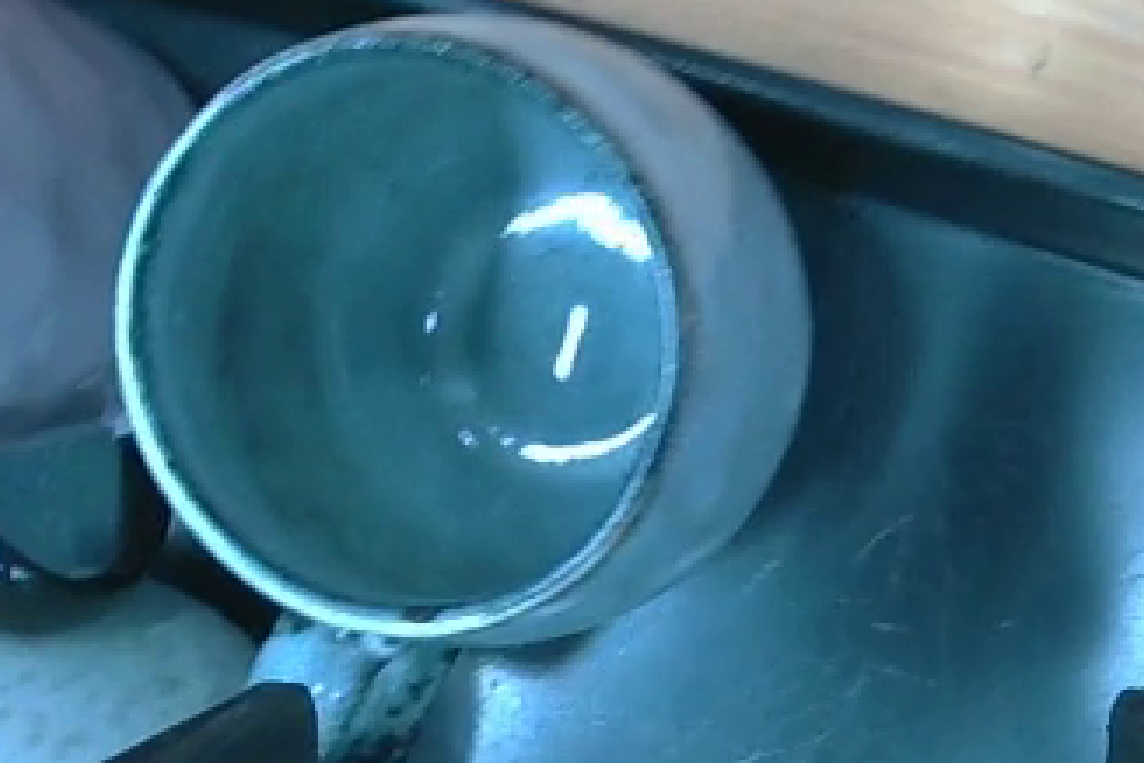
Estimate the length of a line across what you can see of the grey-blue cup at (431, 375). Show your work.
Real size ≈ 9.6 cm
Endpoints: (176, 504), (777, 203)
Apparent size = √((777 - 176)² + (504 - 203)²) = 672 px
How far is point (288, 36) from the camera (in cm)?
26.2
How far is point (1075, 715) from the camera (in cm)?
25.9
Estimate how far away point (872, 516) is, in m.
0.260
